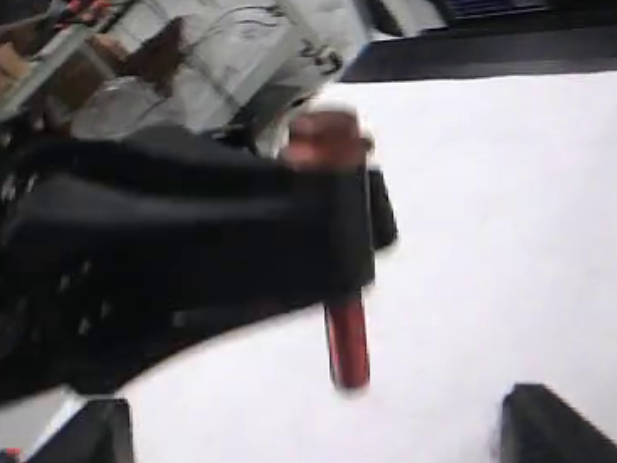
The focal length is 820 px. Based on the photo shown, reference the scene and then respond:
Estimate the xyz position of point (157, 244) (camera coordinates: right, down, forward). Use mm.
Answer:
(-35, 3, 189)

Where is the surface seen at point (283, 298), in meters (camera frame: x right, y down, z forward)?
(-0.006, 0.016, 0.192)

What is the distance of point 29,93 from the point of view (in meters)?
1.74

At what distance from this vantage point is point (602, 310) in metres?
0.46

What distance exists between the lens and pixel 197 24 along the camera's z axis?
2.36 meters

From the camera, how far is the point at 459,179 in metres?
0.62

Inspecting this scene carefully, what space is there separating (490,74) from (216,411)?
358mm

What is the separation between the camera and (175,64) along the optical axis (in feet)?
7.00

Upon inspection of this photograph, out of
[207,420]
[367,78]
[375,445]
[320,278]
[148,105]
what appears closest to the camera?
[320,278]

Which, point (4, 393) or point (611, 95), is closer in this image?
point (4, 393)

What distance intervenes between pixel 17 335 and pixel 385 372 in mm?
360

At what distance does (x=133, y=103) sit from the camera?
2069mm

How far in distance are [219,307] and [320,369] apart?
1.294 ft

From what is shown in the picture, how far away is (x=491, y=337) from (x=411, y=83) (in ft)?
1.11

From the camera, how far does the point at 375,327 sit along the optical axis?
57.3 cm

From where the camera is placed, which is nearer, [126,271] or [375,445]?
[126,271]

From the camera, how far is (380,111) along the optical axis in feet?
2.51

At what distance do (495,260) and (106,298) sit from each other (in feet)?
1.26

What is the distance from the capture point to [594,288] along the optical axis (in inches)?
18.82

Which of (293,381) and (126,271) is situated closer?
(126,271)

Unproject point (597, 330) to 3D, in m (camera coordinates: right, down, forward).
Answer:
(0.159, 0.054, 0.457)

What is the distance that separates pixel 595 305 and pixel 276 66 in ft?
5.32

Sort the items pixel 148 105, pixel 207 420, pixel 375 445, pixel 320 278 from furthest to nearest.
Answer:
pixel 148 105 > pixel 207 420 > pixel 375 445 > pixel 320 278
